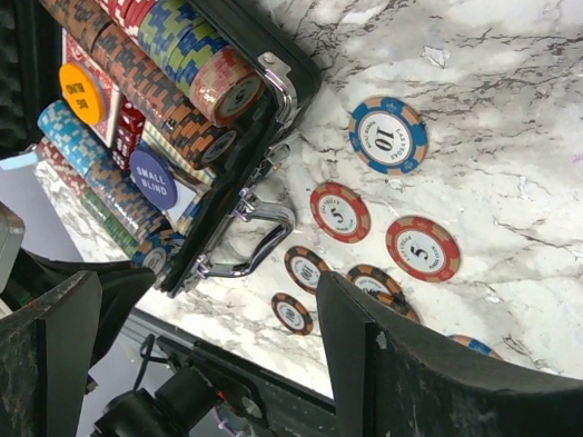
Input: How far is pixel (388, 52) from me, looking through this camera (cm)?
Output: 21.5cm.
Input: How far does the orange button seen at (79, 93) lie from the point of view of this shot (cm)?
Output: 34.5cm.
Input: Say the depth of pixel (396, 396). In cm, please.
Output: 8.2cm.
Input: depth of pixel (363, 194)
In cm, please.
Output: 27.1cm.
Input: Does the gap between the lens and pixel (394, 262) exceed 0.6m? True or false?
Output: False.
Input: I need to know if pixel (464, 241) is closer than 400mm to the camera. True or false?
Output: True.
